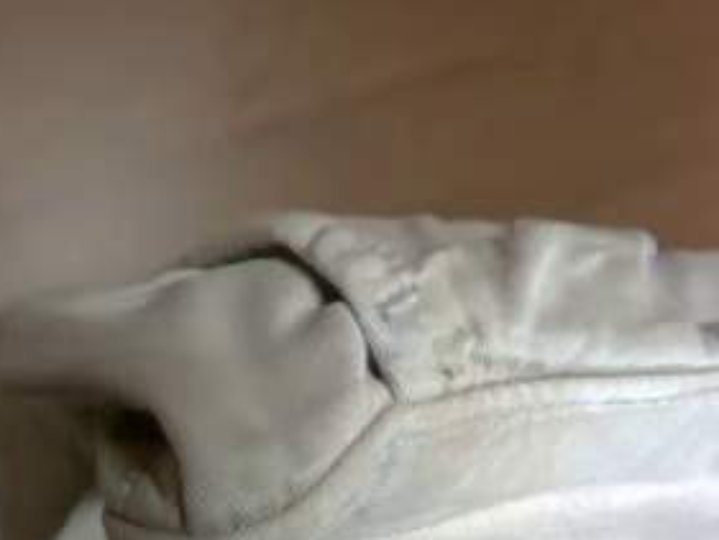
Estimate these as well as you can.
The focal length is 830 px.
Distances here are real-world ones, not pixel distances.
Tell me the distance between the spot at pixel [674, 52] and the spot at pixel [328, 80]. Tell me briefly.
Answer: Roughly 30.0 cm in a straight line.
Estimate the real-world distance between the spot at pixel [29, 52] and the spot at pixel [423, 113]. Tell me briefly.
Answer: 26.5 cm or so.
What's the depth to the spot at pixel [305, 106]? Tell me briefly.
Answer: Roughly 54.8 cm.
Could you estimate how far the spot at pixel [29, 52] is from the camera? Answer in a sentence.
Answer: It's 46.8 cm away.
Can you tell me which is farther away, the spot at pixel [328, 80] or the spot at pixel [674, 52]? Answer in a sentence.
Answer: The spot at pixel [674, 52] is more distant.
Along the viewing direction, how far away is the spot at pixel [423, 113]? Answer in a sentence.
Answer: That's 59.0 cm.
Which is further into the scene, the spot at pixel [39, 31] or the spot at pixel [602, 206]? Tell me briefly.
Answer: Looks like the spot at pixel [602, 206].
